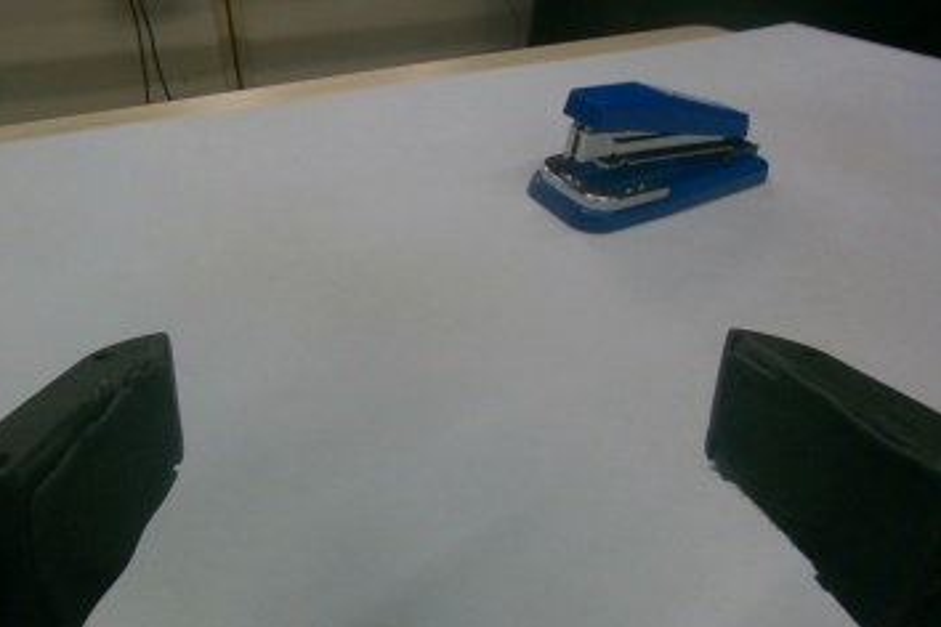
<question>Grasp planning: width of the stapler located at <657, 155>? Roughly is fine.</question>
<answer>7 cm</answer>
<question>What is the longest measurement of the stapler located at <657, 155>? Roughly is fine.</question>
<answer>12 cm</answer>
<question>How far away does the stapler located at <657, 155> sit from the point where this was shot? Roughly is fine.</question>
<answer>29 cm</answer>
